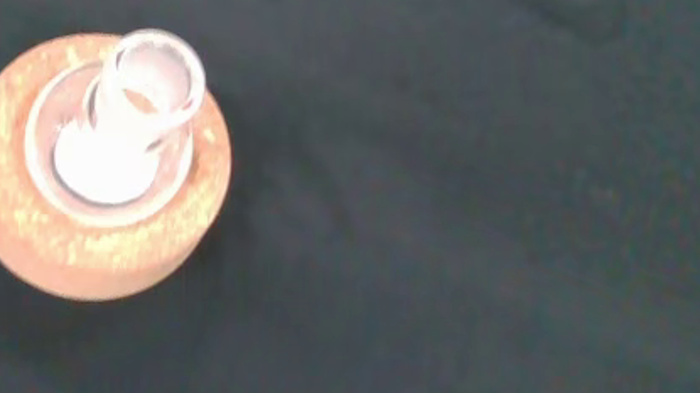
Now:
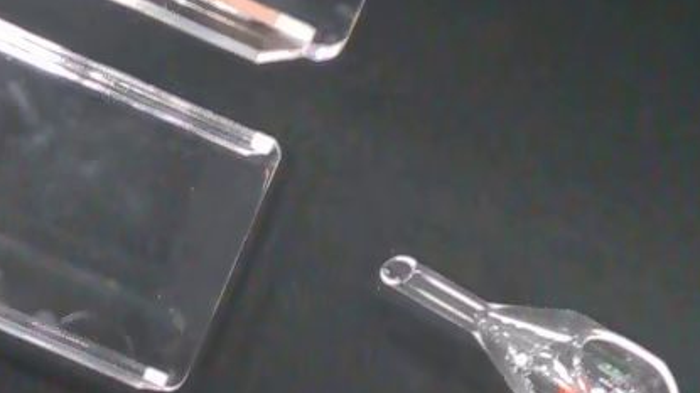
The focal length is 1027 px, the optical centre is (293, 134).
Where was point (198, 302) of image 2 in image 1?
out of view
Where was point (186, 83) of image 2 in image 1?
out of view
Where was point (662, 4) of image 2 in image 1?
out of view
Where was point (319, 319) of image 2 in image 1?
out of view
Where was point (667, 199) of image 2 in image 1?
out of view
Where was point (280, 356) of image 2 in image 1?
out of view
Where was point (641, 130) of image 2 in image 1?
out of view
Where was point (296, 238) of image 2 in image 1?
out of view
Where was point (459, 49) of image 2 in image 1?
out of view
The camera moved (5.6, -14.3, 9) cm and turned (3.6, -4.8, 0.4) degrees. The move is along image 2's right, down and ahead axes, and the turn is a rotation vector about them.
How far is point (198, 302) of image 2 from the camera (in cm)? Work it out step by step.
In image 1: out of view, so can't triangulate
Depth by eye ≈ 33.5 cm
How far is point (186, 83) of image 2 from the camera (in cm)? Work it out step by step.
In image 1: out of view, so can't triangulate
Depth by eye ≈ 37.2 cm
